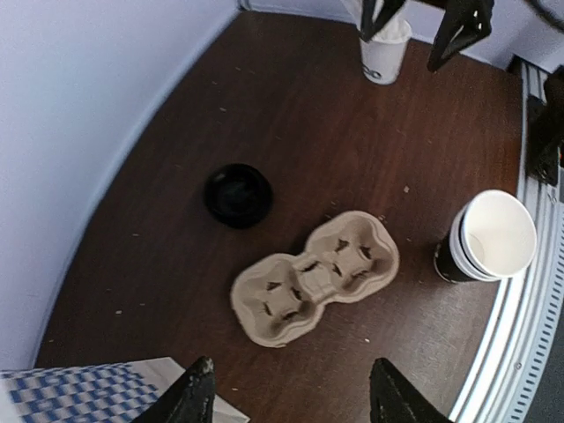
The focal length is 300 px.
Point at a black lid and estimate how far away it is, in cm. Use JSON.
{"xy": [238, 193], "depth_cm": 42.1}
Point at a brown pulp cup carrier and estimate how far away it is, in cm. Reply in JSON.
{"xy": [349, 260], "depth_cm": 39.8}
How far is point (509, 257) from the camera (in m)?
0.24
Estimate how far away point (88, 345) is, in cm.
42.0
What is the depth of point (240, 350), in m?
0.38
